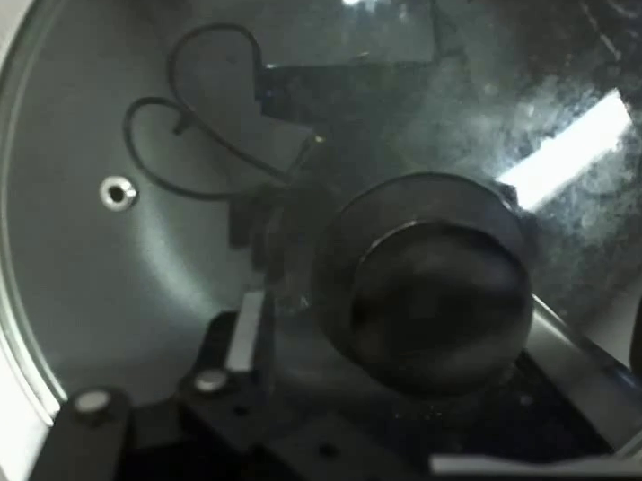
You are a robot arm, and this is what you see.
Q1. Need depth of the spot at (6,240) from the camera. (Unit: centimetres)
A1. 20 centimetres

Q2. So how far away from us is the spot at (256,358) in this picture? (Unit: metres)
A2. 0.13 metres

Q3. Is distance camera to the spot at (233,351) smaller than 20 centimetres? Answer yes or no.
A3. yes

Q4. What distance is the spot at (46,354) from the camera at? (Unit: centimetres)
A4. 20 centimetres

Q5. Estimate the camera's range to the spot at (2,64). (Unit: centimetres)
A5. 18 centimetres

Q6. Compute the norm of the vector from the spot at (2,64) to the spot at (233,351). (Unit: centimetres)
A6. 11 centimetres

